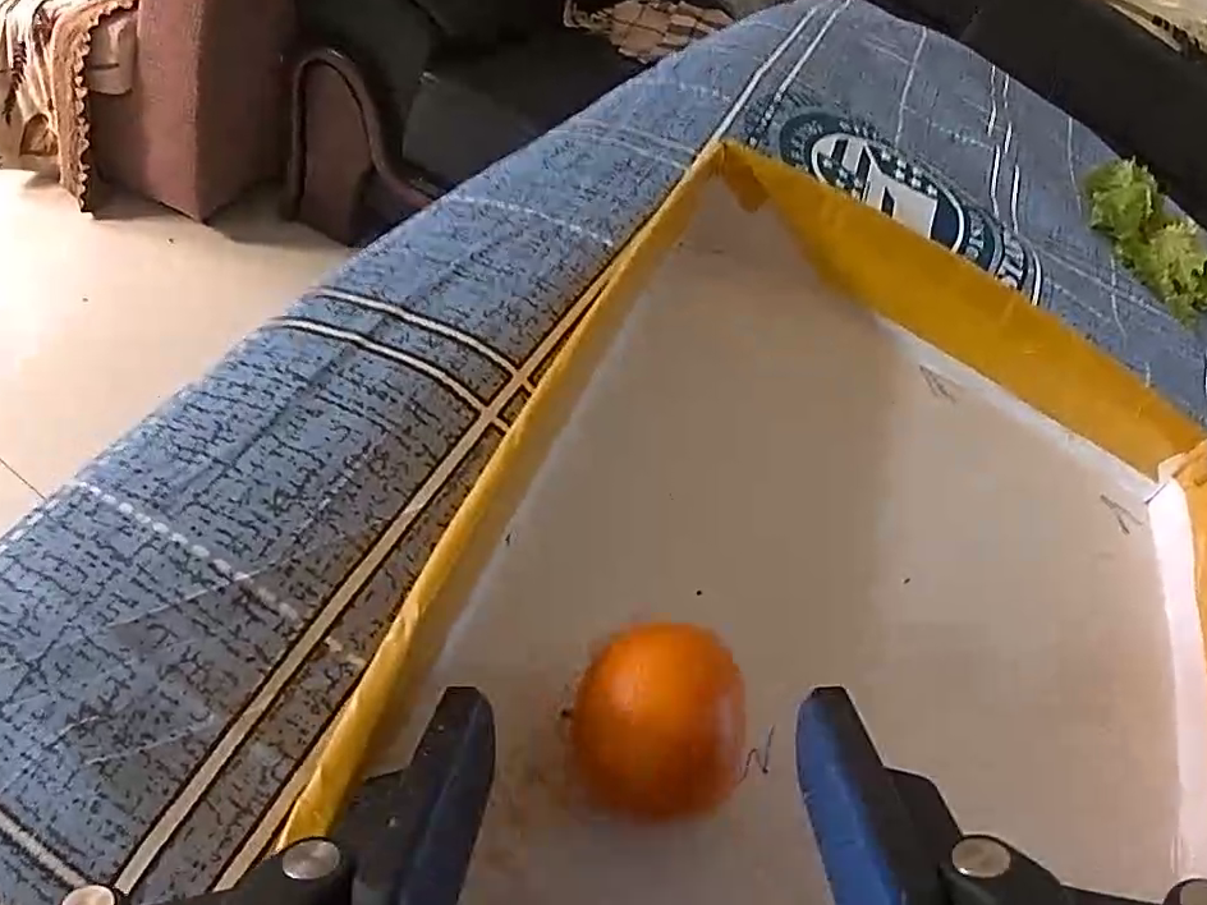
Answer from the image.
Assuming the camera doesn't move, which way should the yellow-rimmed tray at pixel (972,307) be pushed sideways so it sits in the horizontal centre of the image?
left
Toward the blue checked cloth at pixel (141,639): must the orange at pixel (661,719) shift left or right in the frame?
left
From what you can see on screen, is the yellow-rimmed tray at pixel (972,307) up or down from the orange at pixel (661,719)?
up
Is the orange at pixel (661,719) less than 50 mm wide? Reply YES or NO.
YES
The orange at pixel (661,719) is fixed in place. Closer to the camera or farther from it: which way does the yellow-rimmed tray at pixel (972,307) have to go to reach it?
closer
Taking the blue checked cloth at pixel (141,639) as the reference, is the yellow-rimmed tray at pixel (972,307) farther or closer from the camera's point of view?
farther
